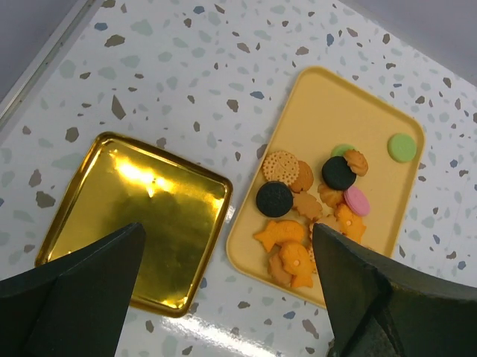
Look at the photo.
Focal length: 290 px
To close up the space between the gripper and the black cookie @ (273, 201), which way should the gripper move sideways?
Right.
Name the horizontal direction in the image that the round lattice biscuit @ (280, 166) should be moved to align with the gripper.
Left.
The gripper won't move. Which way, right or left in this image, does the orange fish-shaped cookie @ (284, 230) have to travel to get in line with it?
Left.
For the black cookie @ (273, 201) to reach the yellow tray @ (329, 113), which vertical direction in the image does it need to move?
Up.
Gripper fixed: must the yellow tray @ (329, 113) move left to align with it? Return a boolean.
True
